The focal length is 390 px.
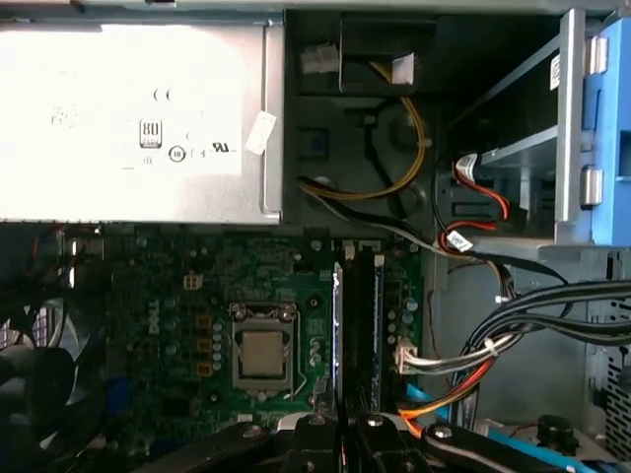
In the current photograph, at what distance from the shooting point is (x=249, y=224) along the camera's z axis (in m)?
0.152

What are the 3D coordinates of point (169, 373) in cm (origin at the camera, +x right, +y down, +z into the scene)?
(-11.1, 10.2, 29.9)

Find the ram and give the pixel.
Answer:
(336,334)

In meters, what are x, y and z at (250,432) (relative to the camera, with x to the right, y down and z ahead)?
(-0.018, 0.053, 0.108)

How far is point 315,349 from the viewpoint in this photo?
289mm

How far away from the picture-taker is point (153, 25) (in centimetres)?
14.7

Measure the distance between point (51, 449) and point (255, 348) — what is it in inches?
5.21

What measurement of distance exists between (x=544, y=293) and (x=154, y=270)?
266 mm

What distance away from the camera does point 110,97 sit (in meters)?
0.150

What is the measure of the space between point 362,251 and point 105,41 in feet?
0.639

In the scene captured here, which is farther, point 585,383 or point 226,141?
point 585,383

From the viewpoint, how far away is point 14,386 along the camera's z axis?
7.10 inches

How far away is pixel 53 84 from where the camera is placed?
5.87 inches

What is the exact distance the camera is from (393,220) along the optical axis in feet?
0.956

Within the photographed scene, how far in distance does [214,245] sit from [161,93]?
0.522ft

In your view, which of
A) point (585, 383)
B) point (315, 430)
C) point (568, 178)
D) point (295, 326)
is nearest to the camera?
point (315, 430)

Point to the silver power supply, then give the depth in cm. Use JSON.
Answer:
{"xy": [138, 109], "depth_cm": 15.0}

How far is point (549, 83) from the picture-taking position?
0.534ft

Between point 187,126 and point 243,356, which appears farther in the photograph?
point 243,356
